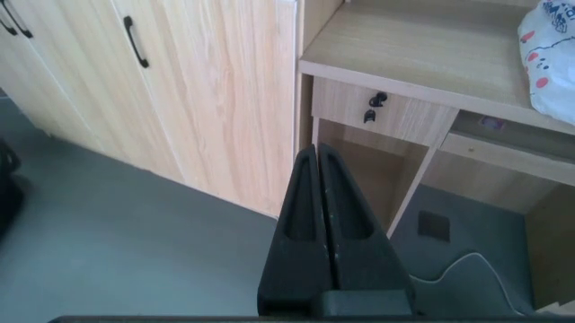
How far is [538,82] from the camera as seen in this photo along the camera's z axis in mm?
502

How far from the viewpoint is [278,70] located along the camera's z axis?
0.62m

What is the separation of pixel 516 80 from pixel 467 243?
734mm

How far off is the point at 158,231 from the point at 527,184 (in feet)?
4.29

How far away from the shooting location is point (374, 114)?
0.61 meters

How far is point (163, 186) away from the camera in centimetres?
116.0

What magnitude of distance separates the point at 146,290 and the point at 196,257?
0.543 feet

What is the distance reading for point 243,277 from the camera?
972 mm

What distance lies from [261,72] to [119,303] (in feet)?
2.61

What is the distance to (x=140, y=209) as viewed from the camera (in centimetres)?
109.9

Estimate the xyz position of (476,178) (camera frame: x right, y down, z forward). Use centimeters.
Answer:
(70.4, 2.4, 115.1)

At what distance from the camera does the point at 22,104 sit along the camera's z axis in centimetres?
108.5

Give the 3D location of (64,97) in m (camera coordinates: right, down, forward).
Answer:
(-0.705, -0.235, 0.959)

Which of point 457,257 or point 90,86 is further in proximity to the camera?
point 457,257

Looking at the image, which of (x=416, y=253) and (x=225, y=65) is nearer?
(x=225, y=65)

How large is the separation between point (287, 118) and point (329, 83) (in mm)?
136

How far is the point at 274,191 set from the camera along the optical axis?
0.95 m

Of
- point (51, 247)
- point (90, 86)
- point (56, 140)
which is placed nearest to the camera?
point (90, 86)

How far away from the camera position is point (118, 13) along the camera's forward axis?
65.7 centimetres

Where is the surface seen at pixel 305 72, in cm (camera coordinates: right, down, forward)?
(3.4, -19.5, 59.6)

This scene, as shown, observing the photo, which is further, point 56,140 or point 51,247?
point 56,140

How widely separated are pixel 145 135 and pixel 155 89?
227 mm

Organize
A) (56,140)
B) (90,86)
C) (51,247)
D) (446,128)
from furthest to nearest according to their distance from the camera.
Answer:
1. (56,140)
2. (51,247)
3. (90,86)
4. (446,128)
